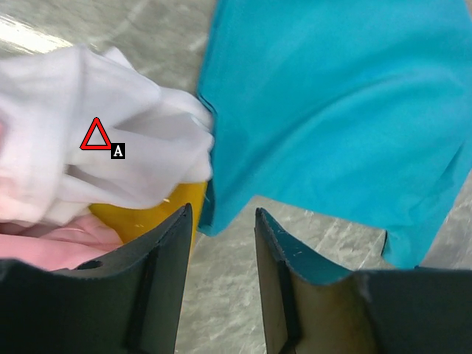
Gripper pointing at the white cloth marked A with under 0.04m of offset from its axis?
nope

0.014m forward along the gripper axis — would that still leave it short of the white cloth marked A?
yep

